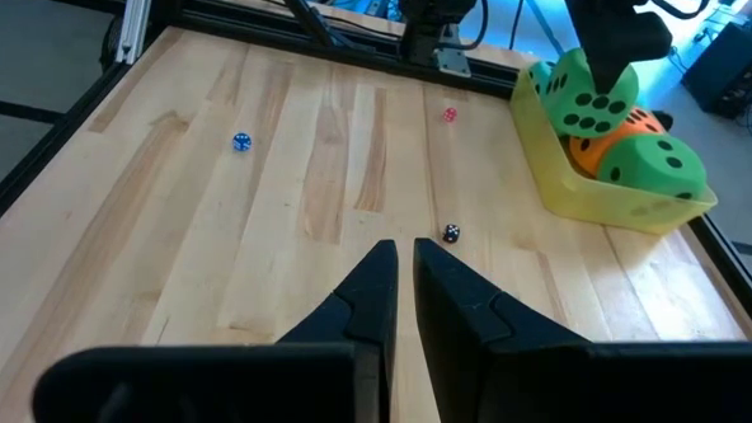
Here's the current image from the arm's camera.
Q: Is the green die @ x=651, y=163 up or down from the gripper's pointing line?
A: Down
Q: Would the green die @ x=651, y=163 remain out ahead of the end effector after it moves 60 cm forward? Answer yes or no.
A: No
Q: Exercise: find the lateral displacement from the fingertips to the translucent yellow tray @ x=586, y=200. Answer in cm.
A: Right by 22.4 cm
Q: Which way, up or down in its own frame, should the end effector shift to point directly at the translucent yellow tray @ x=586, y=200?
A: Down
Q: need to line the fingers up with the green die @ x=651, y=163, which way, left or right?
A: Right
